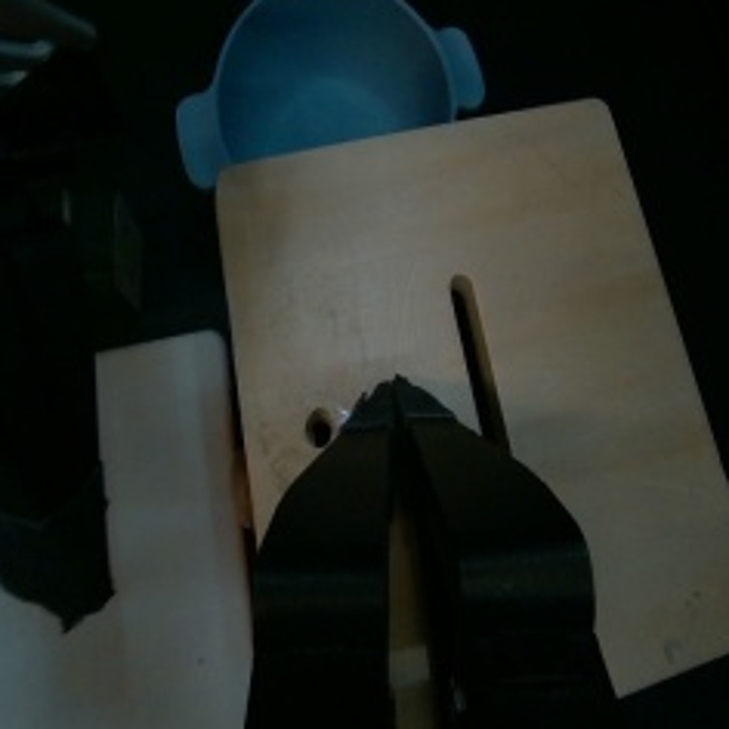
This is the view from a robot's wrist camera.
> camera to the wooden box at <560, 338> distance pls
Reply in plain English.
Roughly 15.1 cm from the viewpoint.
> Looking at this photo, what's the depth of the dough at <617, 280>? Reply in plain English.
I can't find the dough in this picture.
